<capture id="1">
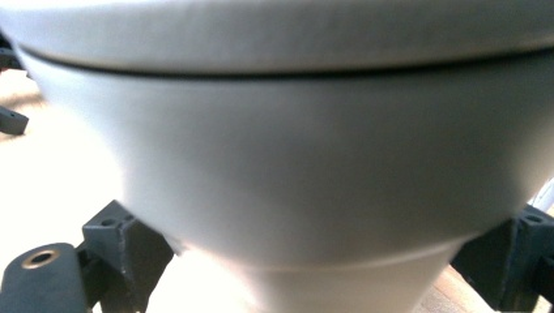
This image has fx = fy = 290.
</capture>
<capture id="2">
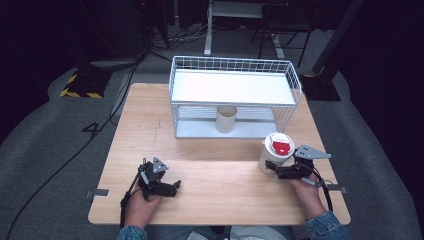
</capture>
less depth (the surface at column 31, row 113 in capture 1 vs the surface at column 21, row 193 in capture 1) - The surface at column 21, row 193 in capture 1.
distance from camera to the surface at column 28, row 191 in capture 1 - 214 mm.
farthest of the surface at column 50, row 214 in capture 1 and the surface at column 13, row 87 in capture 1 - The surface at column 13, row 87 in capture 1.
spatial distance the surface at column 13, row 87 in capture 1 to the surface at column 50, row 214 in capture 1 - 303 mm.
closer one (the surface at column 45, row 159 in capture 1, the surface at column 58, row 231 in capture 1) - The surface at column 58, row 231 in capture 1.
